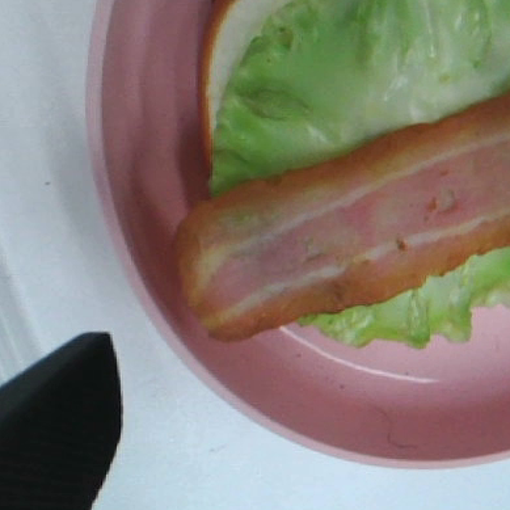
Work out where to send the fingers, relative to themselves, to reach the pink plate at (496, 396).
Options: 5.0 centimeters right, 6.7 centimeters up, 8.1 centimeters forward | 5.0 centimeters left, 6.7 centimeters down, 8.1 centimeters forward | 5.0 centimeters right, 6.7 centimeters down, 8.1 centimeters forward | 5.0 centimeters left, 6.7 centimeters up, 8.1 centimeters forward
5.0 centimeters right, 6.7 centimeters down, 8.1 centimeters forward
how much further forward from the fingertips to the lettuce leaf at (395, 42)
Options: 11.4 centimeters | 6.7 centimeters
6.7 centimeters
Estimate how far the lettuce leaf at (395, 42) sits to the left or right of the gripper tips. Report lengths in centimeters.
1.2 centimeters right
Teleop question: on the wrist feed, do I drive up or down to aim at the lettuce leaf at (395, 42)?
Options: down | up
up
